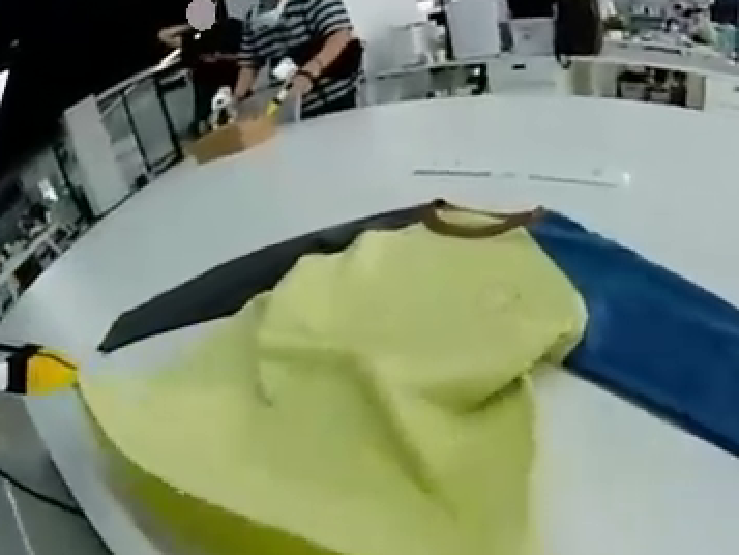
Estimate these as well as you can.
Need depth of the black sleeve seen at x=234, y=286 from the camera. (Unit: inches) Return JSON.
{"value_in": 19.6}

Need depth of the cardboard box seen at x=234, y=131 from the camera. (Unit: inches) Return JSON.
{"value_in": 52.3}

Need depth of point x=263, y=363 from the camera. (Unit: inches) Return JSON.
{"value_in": 13.1}

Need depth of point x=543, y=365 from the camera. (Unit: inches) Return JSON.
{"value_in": 10.2}

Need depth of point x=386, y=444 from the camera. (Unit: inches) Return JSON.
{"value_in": 9.5}

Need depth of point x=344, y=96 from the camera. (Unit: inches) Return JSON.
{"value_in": 65.8}

